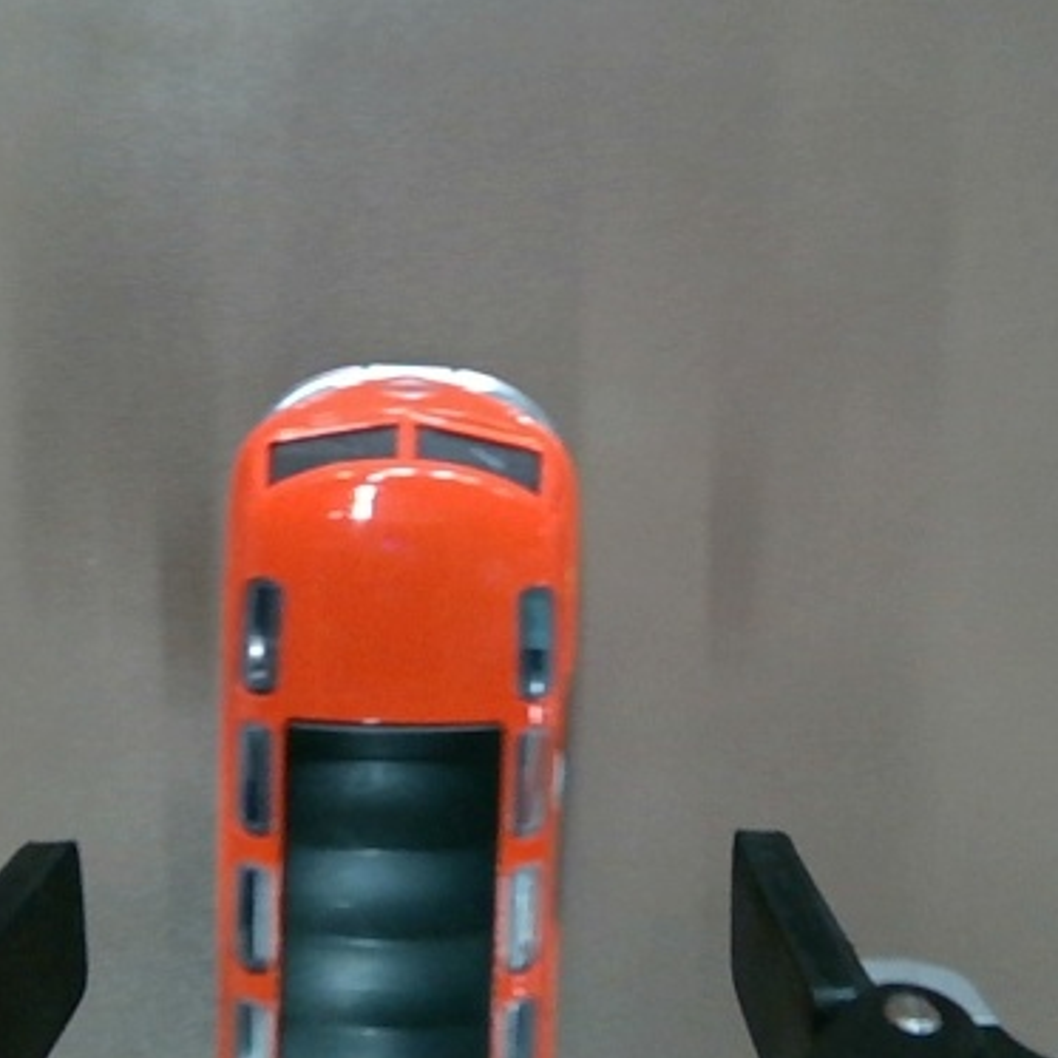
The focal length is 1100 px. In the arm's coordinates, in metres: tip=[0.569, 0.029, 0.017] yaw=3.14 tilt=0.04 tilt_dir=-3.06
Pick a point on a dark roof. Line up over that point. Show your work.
Dark roof: pixel (390, 917)
Spot straight below the gripper: (413, 859)
Gap right in the picture: about -0.001 m
Gap up in the picture: about 0.008 m (as if seen from straight overhead; perspective puts the point's pixel below the landing spot)
Picture right, in the arm's axes = (cos(yaw), sin(yaw)) = (cos(3.14), sin(3.14)) = (-1.000, 0.002)
Picture up, in the arm's axes = (-sin(yaw), cos(yaw)) = (-0.002, -1.000)
Move = gap right * picture right + gap up * picture up = -0.001 * (-1.000, 0.002) + 0.008 * (-0.002, -1.000) = (0.001, -0.008) m
Goal = tip + move = (0.569, 0.029) + (0.001, -0.008) = (0.570, 0.021) m
Length of the move = sqrt(0.001^2 + (-0.008)^2) = 0.008 m
Lined up already (within 0.02 m)? 0.008 < 0.02, so yes
